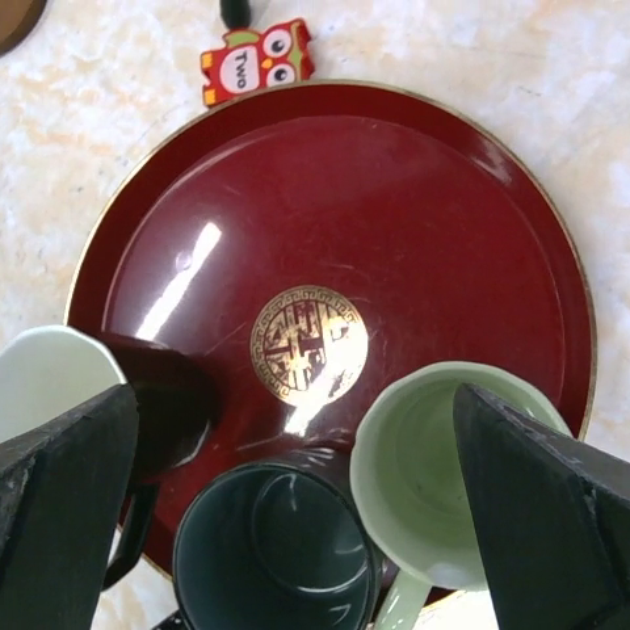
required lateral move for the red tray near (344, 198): Right.
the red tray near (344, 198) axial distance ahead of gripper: 19.2 cm.
